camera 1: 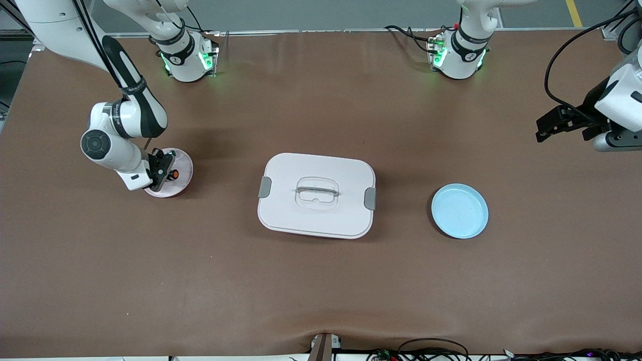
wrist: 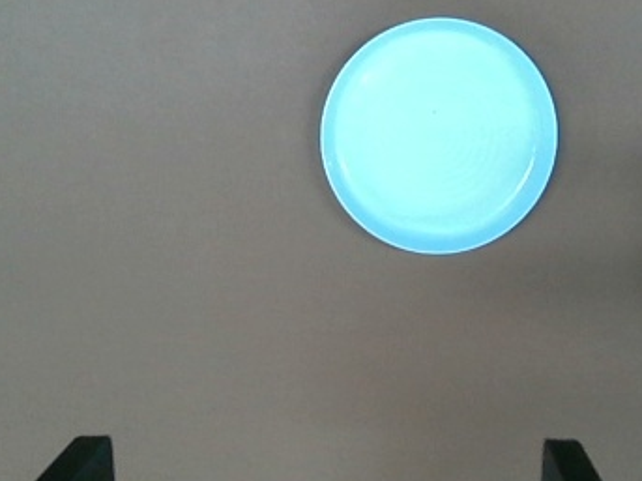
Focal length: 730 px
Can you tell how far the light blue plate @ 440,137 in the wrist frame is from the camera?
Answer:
57.8cm.
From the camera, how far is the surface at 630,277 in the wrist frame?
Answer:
59.0cm.
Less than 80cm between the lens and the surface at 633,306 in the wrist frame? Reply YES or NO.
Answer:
YES.
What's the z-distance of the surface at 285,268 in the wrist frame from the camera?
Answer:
62.2cm.
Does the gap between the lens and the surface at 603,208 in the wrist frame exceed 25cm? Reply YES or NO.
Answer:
YES.
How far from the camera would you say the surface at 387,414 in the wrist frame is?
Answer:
64.0cm.
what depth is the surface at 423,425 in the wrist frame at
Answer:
63.9cm.
